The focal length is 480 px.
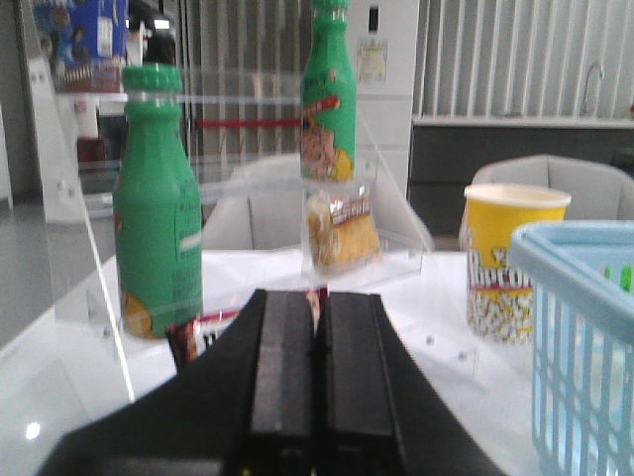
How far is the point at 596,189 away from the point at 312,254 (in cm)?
80.4

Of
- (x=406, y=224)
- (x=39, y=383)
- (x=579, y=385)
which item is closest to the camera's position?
(x=579, y=385)

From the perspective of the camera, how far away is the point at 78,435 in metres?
0.063

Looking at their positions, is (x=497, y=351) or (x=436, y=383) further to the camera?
(x=497, y=351)

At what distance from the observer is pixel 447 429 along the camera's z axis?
0.072 meters

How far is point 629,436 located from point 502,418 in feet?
0.642

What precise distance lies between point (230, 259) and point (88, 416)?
47.5cm

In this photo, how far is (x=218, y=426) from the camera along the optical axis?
0.219ft

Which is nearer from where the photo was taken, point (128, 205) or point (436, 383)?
point (128, 205)

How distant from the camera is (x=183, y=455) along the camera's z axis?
0.198ft

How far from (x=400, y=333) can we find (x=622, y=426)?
13.86 inches

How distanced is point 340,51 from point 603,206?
796 mm

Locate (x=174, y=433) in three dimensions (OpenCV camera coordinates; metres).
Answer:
(-0.019, 0.029, 0.064)

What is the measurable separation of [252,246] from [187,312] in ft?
2.160

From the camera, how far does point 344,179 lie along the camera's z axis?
22.30 inches

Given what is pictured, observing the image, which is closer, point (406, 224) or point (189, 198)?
point (189, 198)

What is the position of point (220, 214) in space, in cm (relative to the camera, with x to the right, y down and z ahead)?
(-19.9, -0.3, 99.3)

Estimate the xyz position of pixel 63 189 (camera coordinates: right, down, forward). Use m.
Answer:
(-0.217, -0.022, 0.419)

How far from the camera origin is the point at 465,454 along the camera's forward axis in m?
0.067

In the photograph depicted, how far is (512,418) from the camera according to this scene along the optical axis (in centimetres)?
46.0

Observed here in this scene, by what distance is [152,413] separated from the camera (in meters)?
0.068

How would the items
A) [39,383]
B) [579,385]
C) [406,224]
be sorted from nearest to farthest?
[579,385] → [39,383] → [406,224]

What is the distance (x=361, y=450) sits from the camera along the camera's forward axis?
7.1 centimetres
